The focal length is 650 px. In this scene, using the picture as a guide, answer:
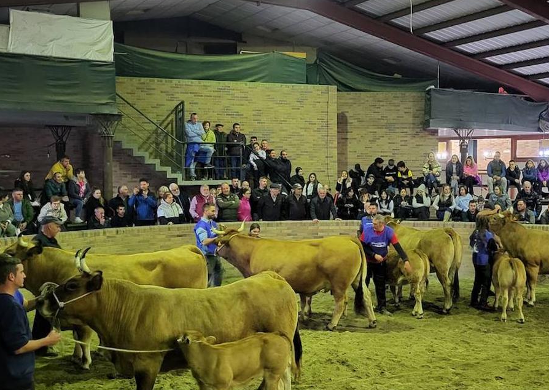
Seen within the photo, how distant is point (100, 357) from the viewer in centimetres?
900

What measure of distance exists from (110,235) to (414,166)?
14018mm

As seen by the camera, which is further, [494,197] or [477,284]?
[494,197]

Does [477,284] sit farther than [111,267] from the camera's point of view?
Yes

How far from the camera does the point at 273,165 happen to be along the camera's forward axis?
62.5ft

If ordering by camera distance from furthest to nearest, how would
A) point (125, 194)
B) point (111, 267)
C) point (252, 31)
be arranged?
point (252, 31), point (125, 194), point (111, 267)

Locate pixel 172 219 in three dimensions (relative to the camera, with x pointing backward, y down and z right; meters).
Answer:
(-15.54, 0.60, -2.45)

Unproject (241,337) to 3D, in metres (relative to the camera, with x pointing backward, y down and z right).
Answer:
(-6.79, 1.49, -0.34)

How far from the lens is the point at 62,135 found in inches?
817

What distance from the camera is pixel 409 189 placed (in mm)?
18843

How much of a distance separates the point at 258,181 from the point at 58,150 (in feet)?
22.3

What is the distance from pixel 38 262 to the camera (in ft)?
27.8

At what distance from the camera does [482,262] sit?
12265 mm

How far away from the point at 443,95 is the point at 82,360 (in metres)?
18.9

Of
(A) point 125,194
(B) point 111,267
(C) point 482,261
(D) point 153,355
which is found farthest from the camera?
(A) point 125,194

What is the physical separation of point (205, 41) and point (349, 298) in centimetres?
1404

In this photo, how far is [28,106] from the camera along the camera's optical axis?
16145mm

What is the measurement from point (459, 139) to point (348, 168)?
16.7 feet

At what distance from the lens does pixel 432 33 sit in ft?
73.8

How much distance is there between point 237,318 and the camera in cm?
679

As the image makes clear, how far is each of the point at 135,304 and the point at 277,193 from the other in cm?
1044

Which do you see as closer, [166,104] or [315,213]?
[315,213]

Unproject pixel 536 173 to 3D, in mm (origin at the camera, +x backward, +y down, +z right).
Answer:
(-20208, -671, 8096)
